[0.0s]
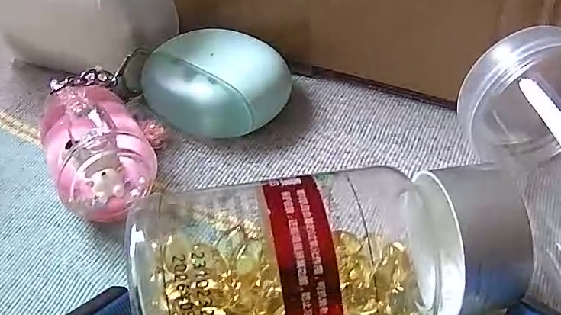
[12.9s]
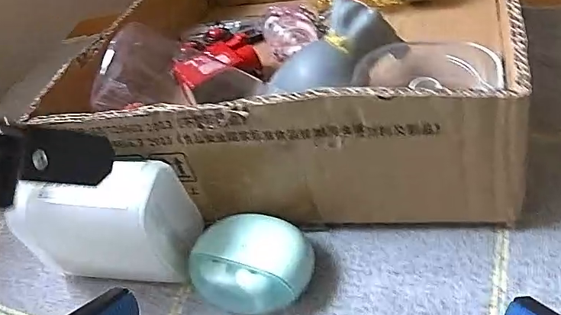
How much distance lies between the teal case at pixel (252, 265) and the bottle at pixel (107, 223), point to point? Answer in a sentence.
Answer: My estimate is 6.7 centimeters.
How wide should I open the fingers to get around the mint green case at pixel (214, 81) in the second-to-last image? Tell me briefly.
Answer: Close to 5.8 centimeters.
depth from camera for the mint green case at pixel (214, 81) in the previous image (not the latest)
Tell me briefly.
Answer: 19.9 centimeters from the camera.
